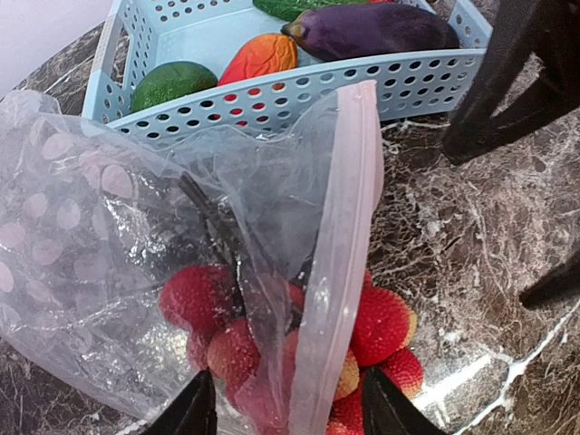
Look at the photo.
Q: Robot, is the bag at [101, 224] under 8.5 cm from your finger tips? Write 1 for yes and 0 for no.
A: 0
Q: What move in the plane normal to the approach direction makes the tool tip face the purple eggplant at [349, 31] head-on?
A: 4.7 cm right; 13.4 cm up
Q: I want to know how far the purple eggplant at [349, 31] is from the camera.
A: 20.0 cm
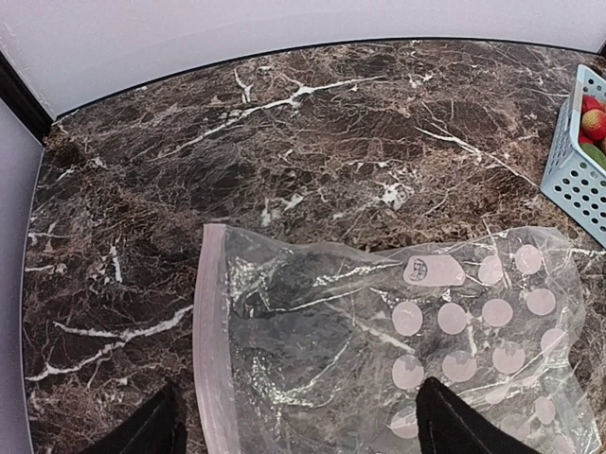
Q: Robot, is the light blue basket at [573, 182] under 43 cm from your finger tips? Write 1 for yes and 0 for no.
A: 1
